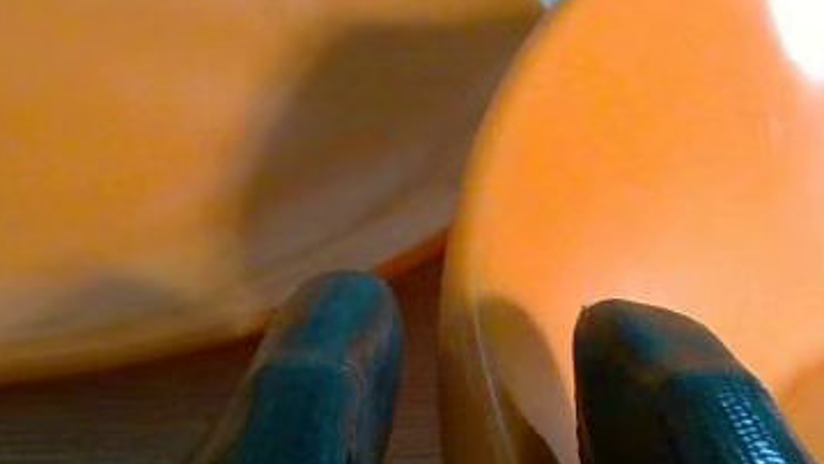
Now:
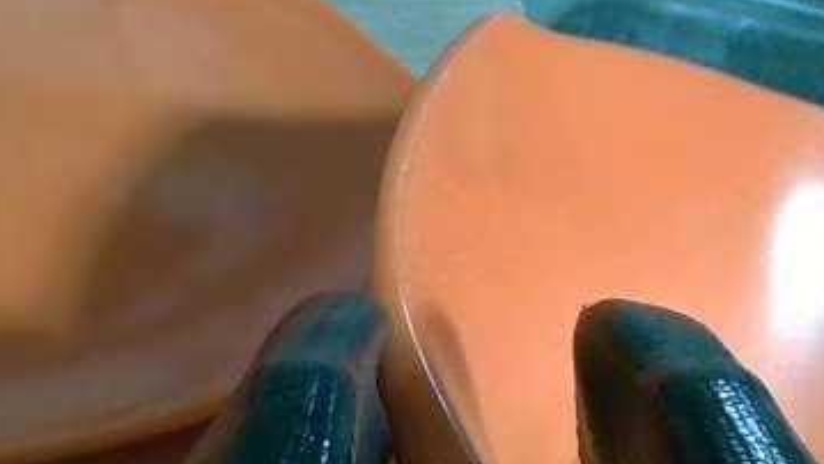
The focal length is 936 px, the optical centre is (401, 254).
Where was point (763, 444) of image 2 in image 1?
on the gripper
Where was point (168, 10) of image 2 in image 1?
out of view
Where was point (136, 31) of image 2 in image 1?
out of view
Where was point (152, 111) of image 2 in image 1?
out of view
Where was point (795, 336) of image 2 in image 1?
out of view
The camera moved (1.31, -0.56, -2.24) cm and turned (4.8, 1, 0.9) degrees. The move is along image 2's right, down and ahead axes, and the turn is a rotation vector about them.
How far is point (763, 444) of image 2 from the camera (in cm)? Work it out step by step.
Same point in image 1: it moves with the camera, so can't triangulate
Depth ≈ 6.9 cm
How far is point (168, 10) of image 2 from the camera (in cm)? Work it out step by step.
Same point in image 1: out of view, so can't triangulate
Depth ≈ 26.6 cm
